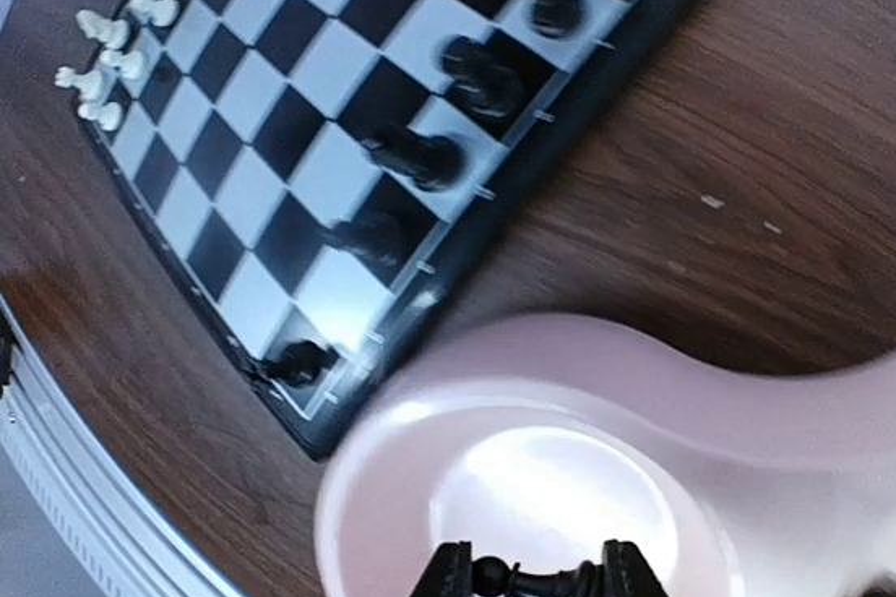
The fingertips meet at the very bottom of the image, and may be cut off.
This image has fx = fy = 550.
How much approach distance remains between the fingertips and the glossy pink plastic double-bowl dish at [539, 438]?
Approx. 7.9 centimeters.
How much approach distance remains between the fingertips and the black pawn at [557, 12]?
Approx. 12.1 centimeters.
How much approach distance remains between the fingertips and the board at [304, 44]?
Approx. 15.6 centimeters.
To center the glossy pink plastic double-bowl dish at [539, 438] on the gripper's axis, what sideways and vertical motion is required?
0.2 centimeters to the right and 3.3 centimeters down.
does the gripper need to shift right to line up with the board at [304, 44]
no
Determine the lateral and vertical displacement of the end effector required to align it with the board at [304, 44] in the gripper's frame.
9.3 centimeters to the left and 9.4 centimeters up.
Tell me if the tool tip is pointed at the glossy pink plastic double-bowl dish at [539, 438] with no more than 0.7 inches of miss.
no
